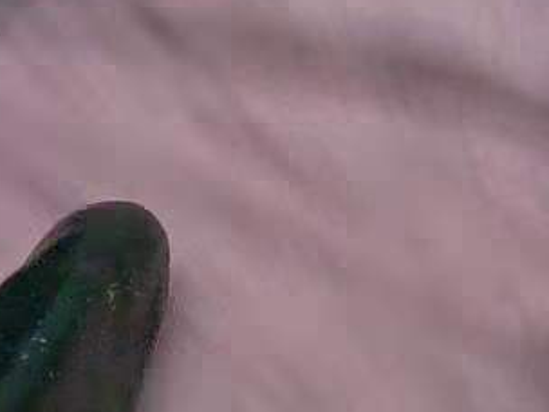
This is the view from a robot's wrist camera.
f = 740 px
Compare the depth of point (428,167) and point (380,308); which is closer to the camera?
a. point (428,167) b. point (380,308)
b
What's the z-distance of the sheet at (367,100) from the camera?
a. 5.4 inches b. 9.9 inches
a
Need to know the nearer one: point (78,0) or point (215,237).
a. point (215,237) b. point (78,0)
a
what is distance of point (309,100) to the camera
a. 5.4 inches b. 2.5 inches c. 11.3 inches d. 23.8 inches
a
